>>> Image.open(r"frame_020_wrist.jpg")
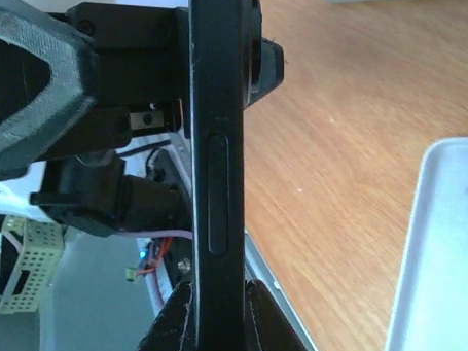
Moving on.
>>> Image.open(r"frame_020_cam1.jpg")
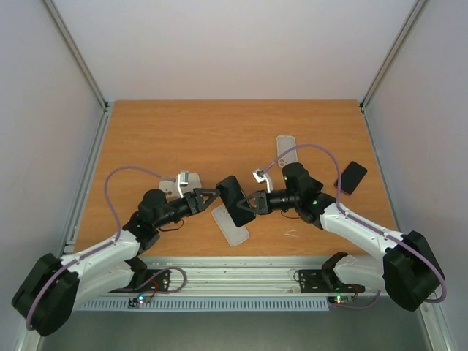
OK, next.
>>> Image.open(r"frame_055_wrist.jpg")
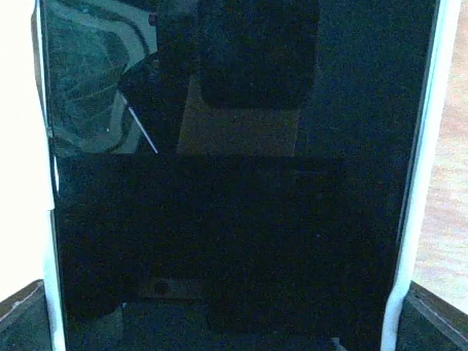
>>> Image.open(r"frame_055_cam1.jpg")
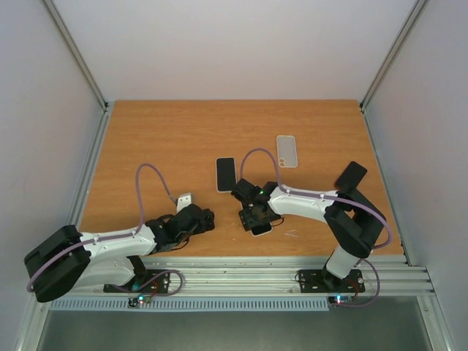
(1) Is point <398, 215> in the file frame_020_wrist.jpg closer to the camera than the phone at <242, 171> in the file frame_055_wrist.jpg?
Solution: No.
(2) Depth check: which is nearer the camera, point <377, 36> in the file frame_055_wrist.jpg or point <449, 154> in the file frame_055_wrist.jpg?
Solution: Point <377, 36> in the file frame_055_wrist.jpg.
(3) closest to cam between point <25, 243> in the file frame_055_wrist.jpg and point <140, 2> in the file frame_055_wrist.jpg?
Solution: Point <140, 2> in the file frame_055_wrist.jpg.
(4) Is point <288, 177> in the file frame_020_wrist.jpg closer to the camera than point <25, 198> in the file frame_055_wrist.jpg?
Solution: No.
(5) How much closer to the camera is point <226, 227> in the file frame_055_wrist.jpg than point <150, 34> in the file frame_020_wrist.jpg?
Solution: 11.0 centimetres.
